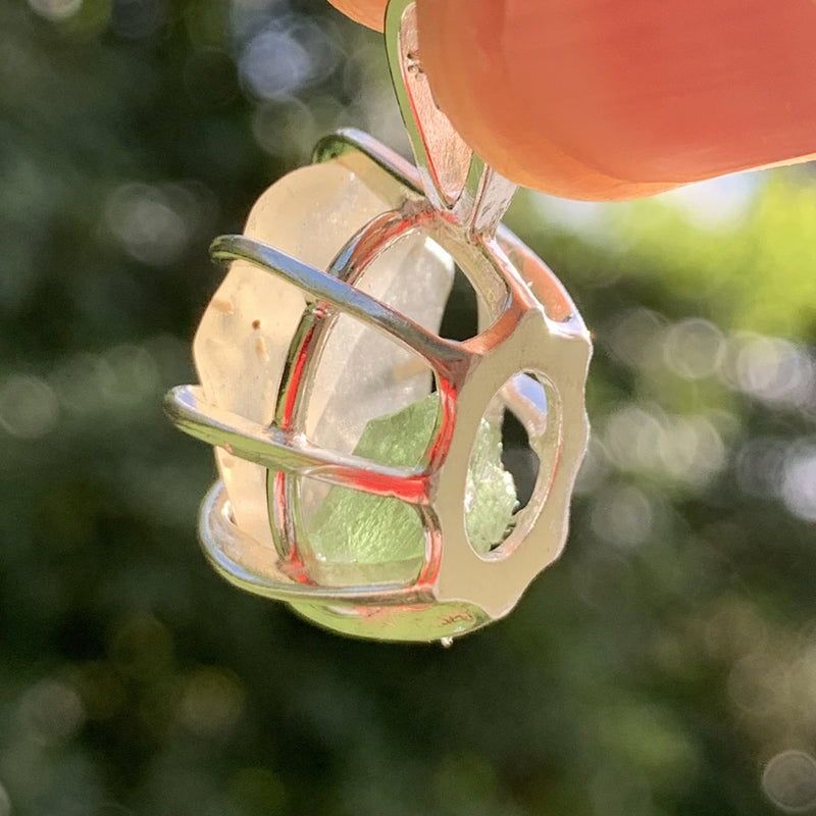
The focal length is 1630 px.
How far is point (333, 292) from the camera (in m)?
0.057
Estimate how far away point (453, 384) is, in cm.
5.8
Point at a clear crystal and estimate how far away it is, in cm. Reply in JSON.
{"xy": [279, 309], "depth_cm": 6.2}
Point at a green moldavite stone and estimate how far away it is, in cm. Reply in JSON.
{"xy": [397, 519], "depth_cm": 6.3}
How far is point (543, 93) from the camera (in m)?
0.051
